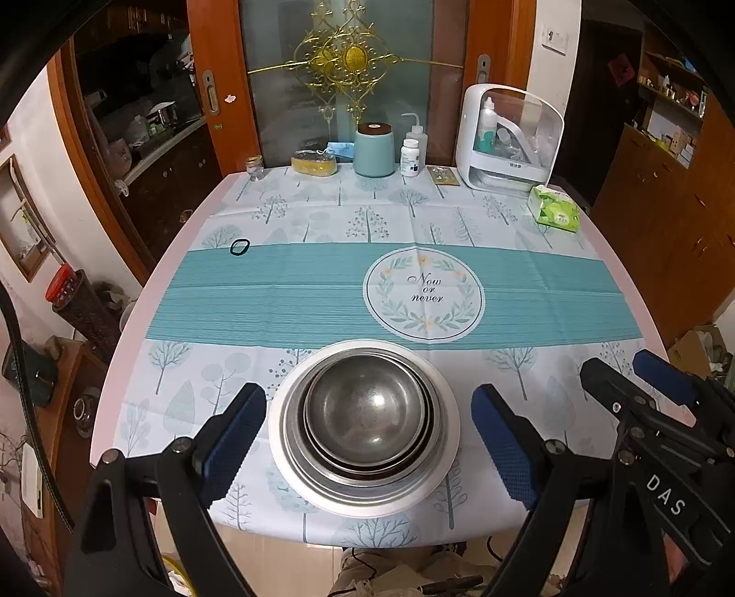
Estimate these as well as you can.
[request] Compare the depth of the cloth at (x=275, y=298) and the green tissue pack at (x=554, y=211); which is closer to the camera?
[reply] The cloth
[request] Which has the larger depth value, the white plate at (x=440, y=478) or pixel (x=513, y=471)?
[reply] The white plate at (x=440, y=478)
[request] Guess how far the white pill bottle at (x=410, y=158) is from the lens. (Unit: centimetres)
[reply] 65cm
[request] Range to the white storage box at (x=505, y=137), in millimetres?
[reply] 516mm
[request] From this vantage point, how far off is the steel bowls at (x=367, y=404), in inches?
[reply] 10in
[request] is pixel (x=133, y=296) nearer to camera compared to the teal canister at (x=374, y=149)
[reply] No
